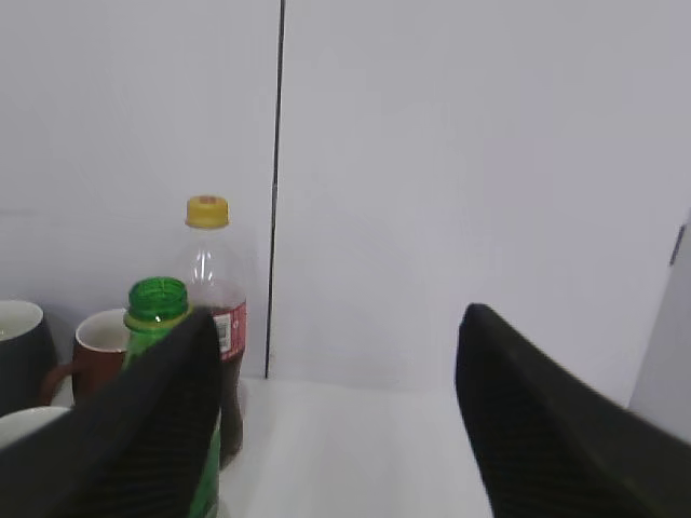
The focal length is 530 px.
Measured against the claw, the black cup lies left.
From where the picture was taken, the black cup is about 459 mm away.
